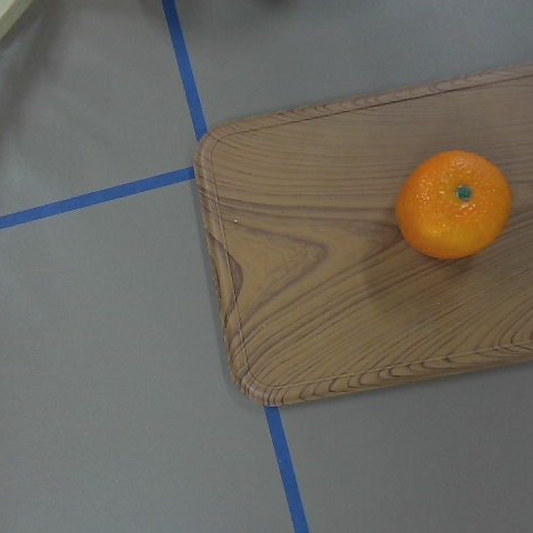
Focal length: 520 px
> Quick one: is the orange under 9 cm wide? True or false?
true
